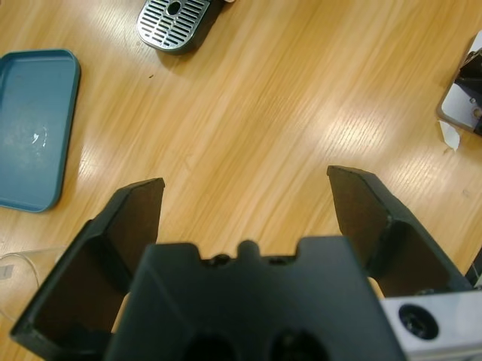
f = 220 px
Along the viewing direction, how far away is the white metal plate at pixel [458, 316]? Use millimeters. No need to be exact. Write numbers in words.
forty-five millimetres
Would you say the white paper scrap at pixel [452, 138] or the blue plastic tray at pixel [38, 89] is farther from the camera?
the blue plastic tray
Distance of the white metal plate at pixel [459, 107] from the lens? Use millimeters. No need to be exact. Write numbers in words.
two hundred thirty millimetres
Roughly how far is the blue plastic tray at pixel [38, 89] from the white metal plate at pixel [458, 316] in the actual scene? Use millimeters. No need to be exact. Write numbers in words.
four hundred ninety-three millimetres
